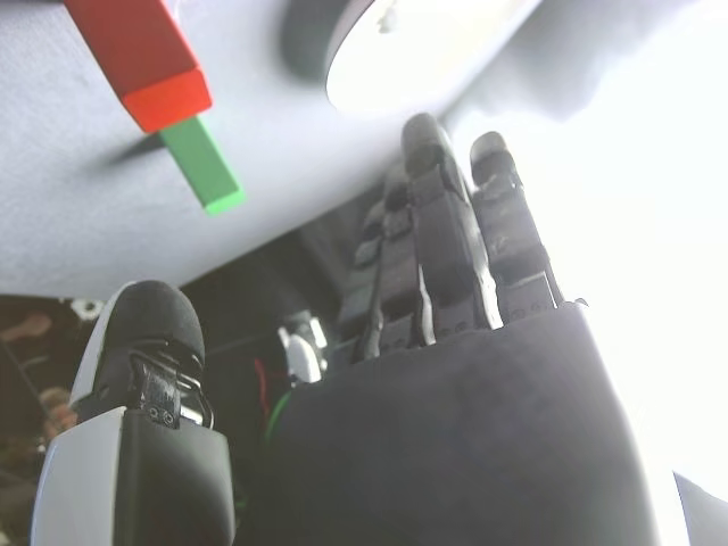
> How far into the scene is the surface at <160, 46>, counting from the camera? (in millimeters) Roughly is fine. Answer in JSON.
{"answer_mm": 123}
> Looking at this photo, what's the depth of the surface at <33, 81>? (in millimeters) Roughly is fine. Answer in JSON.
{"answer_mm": 163}
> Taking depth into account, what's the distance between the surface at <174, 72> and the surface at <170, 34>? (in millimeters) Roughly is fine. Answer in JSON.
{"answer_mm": 13}
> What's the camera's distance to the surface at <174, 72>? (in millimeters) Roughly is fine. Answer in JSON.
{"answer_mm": 124}
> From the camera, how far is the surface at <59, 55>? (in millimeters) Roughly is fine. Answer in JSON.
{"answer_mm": 159}
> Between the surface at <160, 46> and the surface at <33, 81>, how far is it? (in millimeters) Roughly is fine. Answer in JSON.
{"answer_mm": 94}
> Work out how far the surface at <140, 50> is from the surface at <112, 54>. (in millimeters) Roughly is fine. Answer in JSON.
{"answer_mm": 9}
